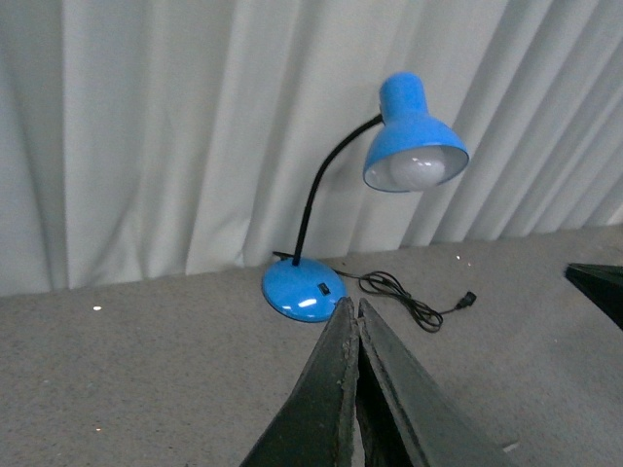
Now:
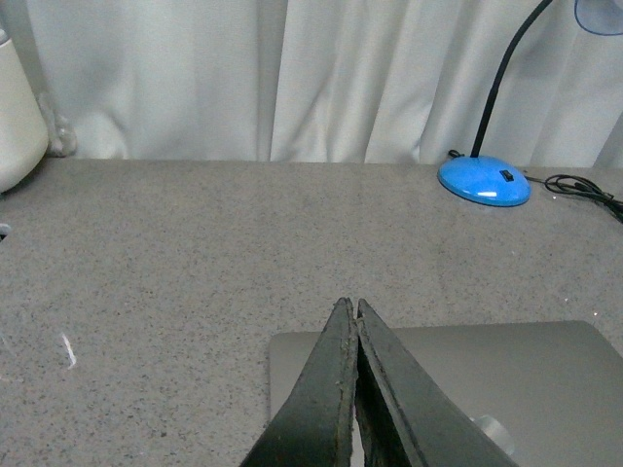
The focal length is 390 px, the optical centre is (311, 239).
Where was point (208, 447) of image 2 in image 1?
out of view
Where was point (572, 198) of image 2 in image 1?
[381, 297]
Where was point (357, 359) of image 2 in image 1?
on the gripper
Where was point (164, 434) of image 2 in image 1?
out of view
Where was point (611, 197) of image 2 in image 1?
[409, 295]
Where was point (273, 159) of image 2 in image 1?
[72, 286]
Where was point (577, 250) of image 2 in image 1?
hidden
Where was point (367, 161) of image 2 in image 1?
[188, 273]
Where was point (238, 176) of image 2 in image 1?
[21, 326]
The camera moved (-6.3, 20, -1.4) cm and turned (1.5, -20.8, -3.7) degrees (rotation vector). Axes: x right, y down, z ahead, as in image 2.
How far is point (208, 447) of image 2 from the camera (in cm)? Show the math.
Same point in image 1: out of view, so can't triangulate
Depth by eye ≈ 26.3 cm
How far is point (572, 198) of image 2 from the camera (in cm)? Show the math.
Same point in image 1: (381, 297)
Lens distortion: small
Without the rotation = (381, 297) rotated by (-1.5, 20.8, 3.7) degrees = (541, 327)
Disparity in y = 327 − 198 = 129 px
Pixels from centre = 327 − 239 = 88 px
Depth = (focal length × move down − pixels from centre × move ahead) / disparity = (390 × 20 − 88 × (-1.4)) / 129 = (7800 − (-123.2)) / 129 = 7923.2 / 129 = 61.4 cm
